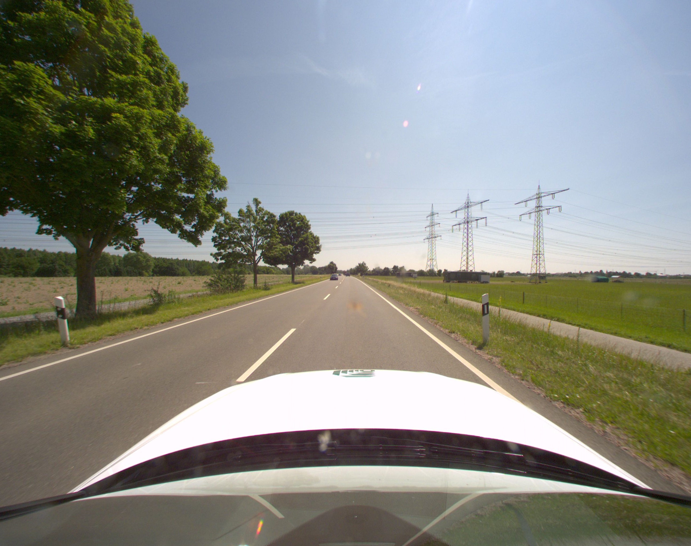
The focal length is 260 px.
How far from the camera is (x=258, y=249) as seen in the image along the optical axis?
2660 cm

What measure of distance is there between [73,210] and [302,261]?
1139 inches

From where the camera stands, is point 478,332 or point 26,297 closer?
point 478,332

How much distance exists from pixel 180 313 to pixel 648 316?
71.5 ft

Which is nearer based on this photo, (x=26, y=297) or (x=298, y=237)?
(x=26, y=297)

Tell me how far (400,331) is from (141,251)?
13.4 meters

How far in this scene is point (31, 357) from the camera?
488cm

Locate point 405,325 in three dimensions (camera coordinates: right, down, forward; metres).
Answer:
(1.55, 1.51, 7.31)

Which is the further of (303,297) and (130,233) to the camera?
(303,297)

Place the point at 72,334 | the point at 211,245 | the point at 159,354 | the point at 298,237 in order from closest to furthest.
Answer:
the point at 159,354 < the point at 72,334 < the point at 211,245 < the point at 298,237

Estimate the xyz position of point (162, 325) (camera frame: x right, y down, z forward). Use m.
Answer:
(-5.82, 1.64, 8.00)

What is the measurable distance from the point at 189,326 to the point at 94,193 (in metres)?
4.17

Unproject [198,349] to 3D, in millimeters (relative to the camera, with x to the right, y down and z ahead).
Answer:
(-3067, 1563, 5216)

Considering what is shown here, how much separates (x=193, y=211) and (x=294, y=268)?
29351 mm

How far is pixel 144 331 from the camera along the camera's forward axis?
6.87 m

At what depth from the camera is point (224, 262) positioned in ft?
81.6

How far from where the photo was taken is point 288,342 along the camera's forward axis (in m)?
5.86

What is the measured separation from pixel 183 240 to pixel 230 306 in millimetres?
4066

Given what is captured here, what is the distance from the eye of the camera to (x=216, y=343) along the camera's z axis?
5730mm

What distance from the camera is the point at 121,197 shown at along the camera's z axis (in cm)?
661

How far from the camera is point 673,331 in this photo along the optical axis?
1139 centimetres

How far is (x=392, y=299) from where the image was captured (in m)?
14.8

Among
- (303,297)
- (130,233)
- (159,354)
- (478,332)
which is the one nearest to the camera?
(159,354)
